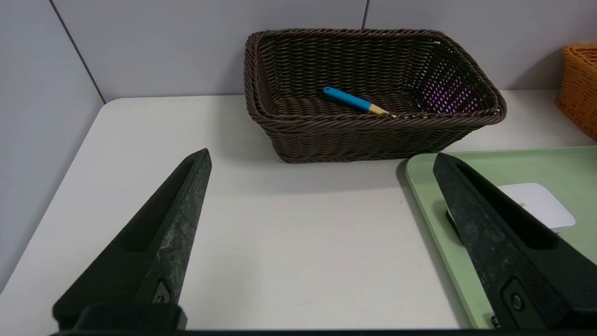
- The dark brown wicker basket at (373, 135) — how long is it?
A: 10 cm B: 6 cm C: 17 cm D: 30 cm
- D
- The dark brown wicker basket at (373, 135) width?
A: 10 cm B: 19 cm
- B
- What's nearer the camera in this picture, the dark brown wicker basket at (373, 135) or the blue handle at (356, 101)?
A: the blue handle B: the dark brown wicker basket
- B
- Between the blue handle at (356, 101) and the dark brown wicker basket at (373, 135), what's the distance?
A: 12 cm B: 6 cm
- A
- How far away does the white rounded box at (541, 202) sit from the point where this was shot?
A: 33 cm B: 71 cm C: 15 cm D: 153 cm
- A
